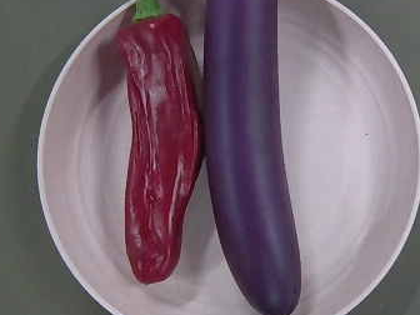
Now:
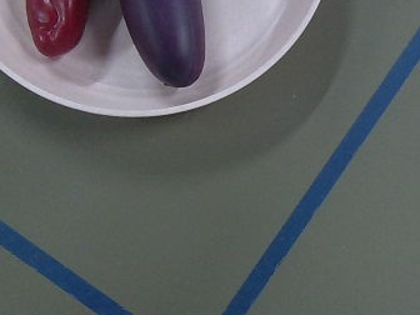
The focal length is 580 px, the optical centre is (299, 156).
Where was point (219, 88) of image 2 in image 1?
[313, 309]
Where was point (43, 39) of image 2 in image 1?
[141, 268]
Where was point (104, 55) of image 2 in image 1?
[197, 271]
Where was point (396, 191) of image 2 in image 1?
out of view
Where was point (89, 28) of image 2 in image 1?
[183, 247]
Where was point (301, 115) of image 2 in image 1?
out of view
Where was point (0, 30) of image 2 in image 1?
[97, 254]
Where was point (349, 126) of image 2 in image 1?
out of view
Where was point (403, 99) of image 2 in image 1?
out of view
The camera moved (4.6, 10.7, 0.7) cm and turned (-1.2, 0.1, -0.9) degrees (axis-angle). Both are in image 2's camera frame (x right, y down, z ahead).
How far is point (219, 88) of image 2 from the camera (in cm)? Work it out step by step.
Match in image 1: (313, 309)
Lens distortion: small
With the camera's turn undone = (313, 309) rotated by (1.2, -0.1, 0.9) degrees = (310, 296)
Shift in y = 296 - 88 = 208 px
Pixels from centre = 296 - 156 = 140 px
Depth = (focal length × move down - pixels from centre × move ahead) / shift = (580 × 10.7 - 140 × 0.7) / 208 = (6206 - 98) / 208 = 6108 / 208 = 29.4 cm
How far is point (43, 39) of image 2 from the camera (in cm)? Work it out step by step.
Match in image 1: (141, 268)
Lens distortion: small
With the camera's turn undone = (141, 268) rotated by (1.2, -0.1, 0.9) degrees = (139, 253)
Shift in y = 253 - 39 = 214 px
Pixels from centre = 253 - 156 = 97 px
Depth = (focal length × move down - pixels from centre × move ahead) / shift = (580 × 10.7 - 97 × 0.7) / 214 = (6206 - 67.9) / 214 = 6138.1 / 214 = 28.7 cm
